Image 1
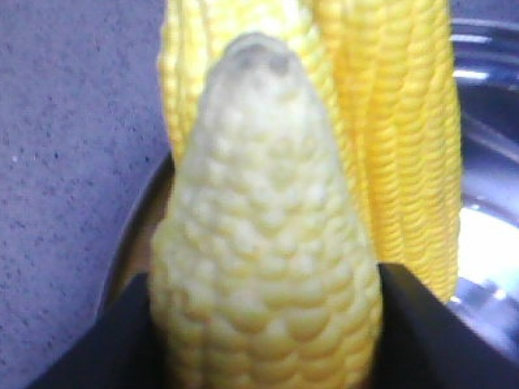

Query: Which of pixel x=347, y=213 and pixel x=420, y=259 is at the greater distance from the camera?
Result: pixel x=420, y=259
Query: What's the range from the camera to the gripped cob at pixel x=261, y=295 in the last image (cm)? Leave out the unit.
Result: 9.3
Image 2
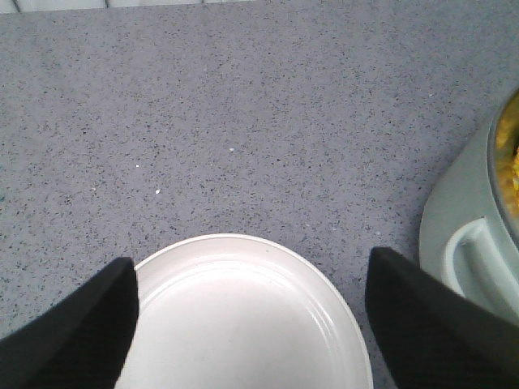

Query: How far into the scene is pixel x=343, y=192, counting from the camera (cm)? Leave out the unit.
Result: 37.8
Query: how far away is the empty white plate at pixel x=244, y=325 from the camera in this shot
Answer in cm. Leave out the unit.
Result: 30.2
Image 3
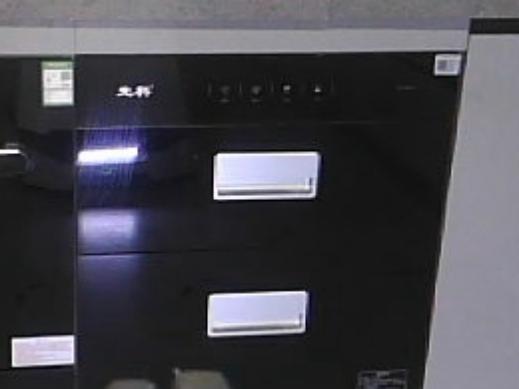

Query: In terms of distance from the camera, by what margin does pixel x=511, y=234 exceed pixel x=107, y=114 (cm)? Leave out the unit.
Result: 22.9
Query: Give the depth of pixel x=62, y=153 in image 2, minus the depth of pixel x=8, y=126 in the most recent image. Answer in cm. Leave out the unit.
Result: -98.8
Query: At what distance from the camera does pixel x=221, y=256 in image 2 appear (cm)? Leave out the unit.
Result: 32.2
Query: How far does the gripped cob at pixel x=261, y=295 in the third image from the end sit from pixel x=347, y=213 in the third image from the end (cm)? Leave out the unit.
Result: 1.8
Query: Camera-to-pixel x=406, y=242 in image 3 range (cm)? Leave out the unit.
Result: 162.4
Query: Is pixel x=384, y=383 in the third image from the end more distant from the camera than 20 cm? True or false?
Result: false
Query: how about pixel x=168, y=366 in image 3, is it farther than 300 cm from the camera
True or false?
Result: false
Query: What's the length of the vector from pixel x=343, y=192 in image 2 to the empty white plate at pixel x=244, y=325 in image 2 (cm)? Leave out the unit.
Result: 15.3
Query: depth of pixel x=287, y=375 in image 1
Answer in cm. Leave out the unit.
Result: 9.7
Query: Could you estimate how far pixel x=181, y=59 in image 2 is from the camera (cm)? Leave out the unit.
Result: 49.1
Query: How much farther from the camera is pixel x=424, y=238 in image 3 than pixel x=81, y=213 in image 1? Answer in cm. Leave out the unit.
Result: 130.0
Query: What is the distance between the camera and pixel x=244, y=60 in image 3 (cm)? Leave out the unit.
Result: 144.9
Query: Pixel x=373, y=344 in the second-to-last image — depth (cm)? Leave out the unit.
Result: 30.1
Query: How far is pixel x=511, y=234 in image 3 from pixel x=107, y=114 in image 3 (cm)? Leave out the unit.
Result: 69.3
